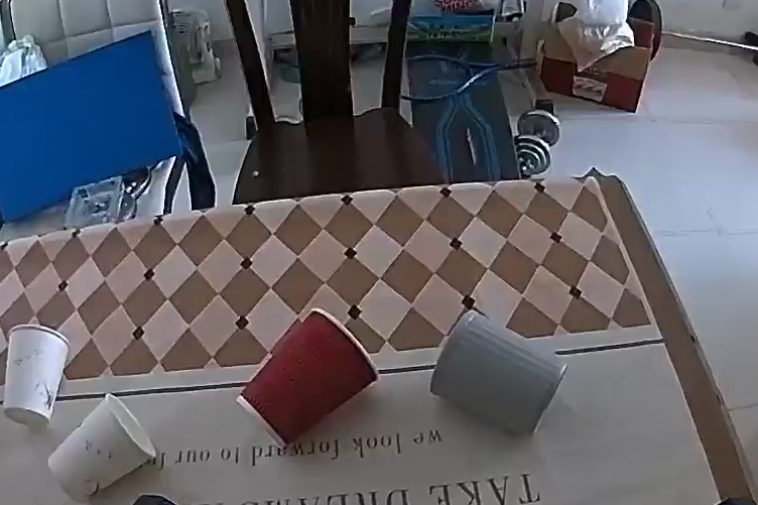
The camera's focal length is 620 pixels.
1. If this shot were displayed mirrored, like a selfie preview, is the grey cup seen at (x=491, y=372) on the left or right of the red cup seen at (x=318, y=363)?
A: left B: right
A
2. Which object has less sideways clearance from the picture's right border, the grey cup seen at (x=491, y=372) or the red cup seen at (x=318, y=363)?
A: the red cup B: the grey cup
B
